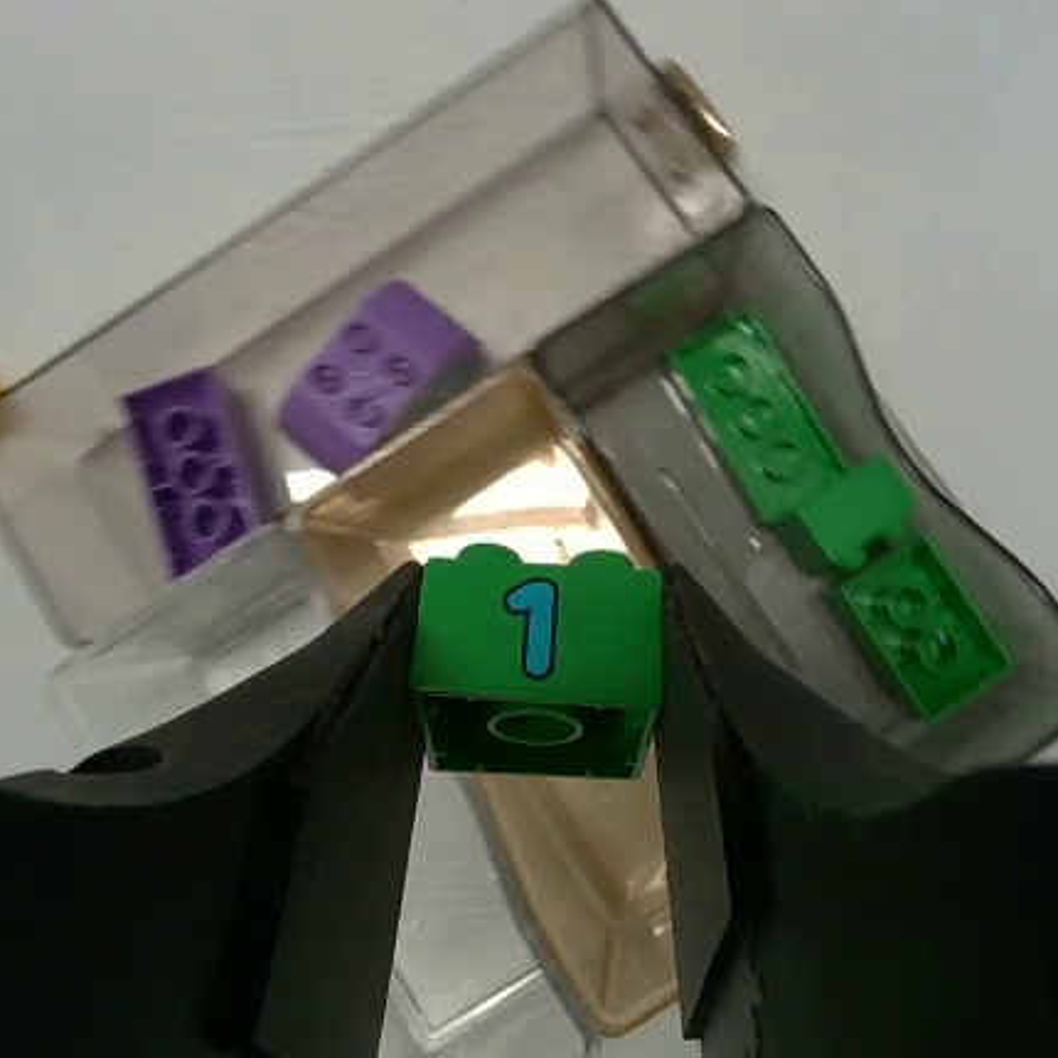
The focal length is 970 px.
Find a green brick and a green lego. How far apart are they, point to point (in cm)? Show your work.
Green brick: at (911, 616), depth ≈ 29.0 cm
Green lego: at (540, 658), depth ≈ 12.5 cm
Gap in the image plane ≈ 10.6 cm
Depth gap = 29.0 − 12.5 = 16.5 cm
Distance = √(gap in the image plane² + depth gap²) = √(10.6² + 16.5²) = 19.6 cm
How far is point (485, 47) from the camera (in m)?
0.340
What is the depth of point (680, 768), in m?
0.102
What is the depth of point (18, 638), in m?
0.328
